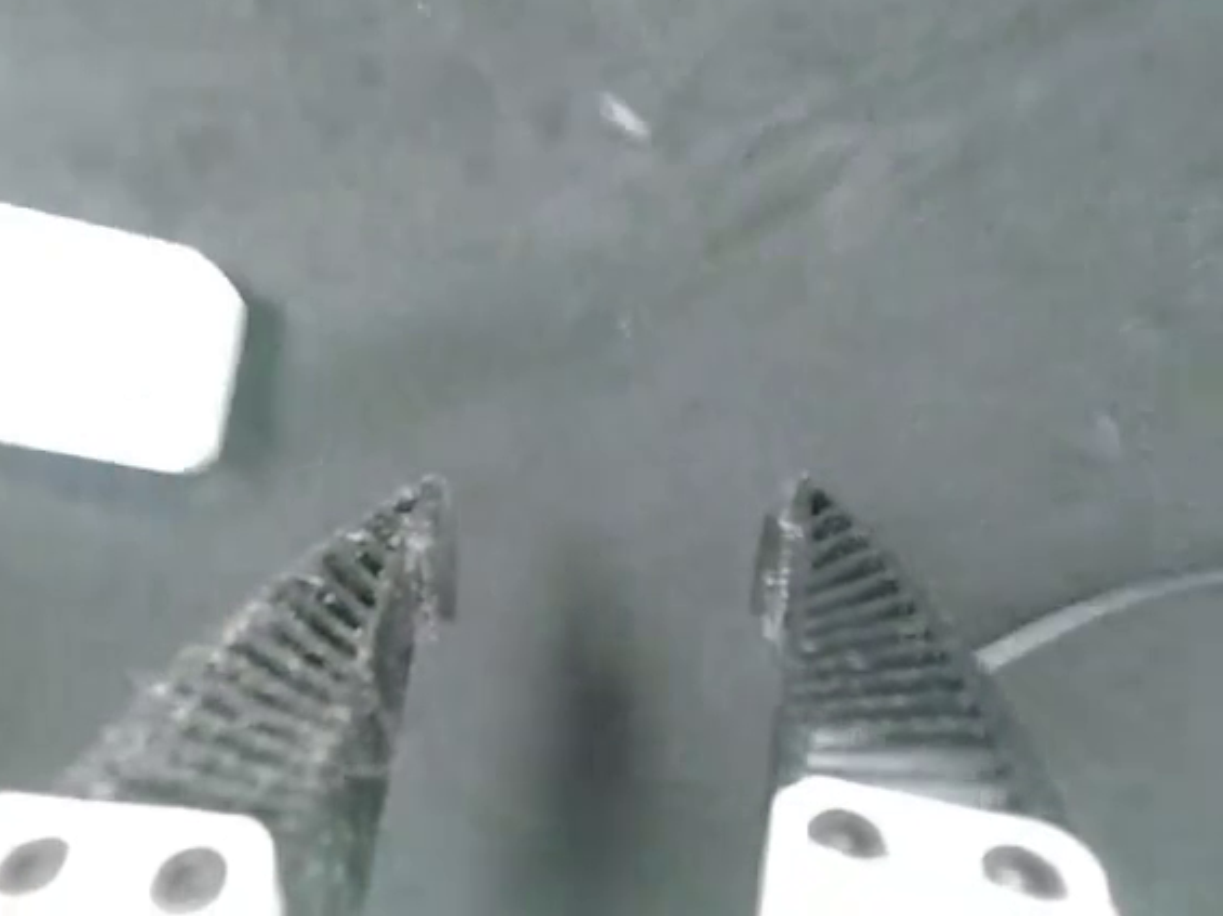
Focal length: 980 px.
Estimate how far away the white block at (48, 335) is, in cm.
14.8
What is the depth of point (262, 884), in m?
0.071
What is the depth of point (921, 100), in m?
0.182
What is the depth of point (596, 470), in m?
0.174
